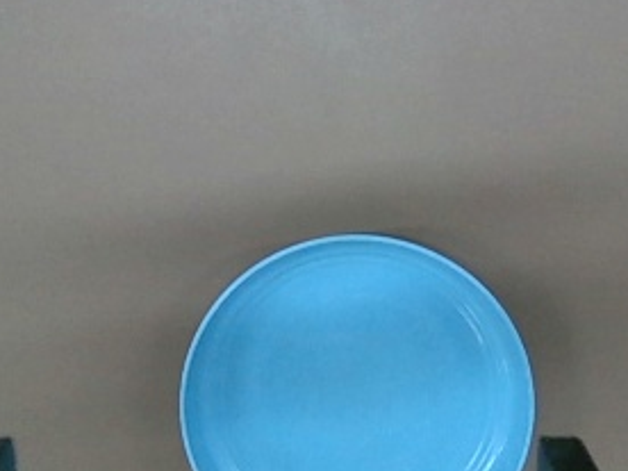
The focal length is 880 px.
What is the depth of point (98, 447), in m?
0.52
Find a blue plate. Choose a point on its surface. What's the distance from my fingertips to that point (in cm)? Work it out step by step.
Where the fingertips would meet: at (279, 457), depth ≈ 16.4 cm
Blue plate: at (360, 392), depth ≈ 50.8 cm
Forward = object depth − fingertip depth = 50.8 − 16.4 = 34.4 cm
Right of the fingertips ≈ 2.5 cm
Down from the fingertips ≈ 9.3 cm
Distance = √(forward² + right² + down²) = √(34.4² + 2.5² + 9.3²) = 35.7 cm
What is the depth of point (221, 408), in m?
0.50
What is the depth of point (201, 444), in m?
0.49
